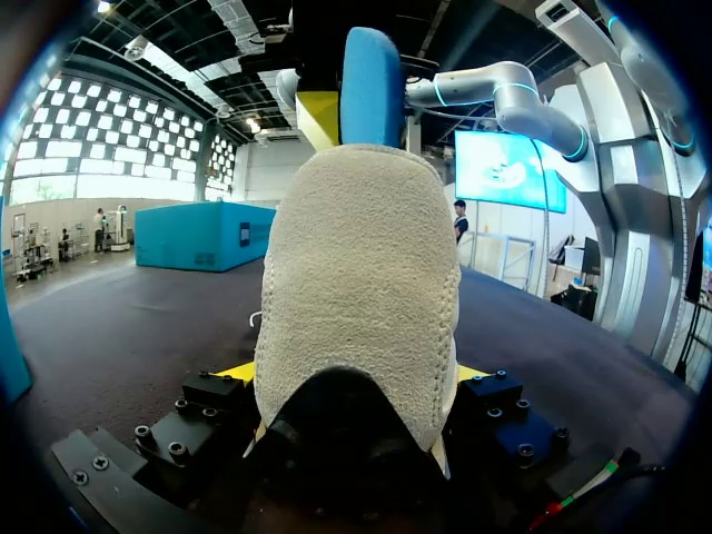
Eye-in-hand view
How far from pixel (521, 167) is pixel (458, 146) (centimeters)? Around 58.9 centimeters.
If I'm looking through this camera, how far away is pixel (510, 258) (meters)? Around 2.907 meters.
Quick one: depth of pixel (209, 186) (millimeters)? Around 5694 millimeters.
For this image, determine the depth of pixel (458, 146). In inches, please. Around 67.8 inches.
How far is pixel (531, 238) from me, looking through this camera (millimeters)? Around 2598 millimeters.
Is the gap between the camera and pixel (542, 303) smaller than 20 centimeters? No.
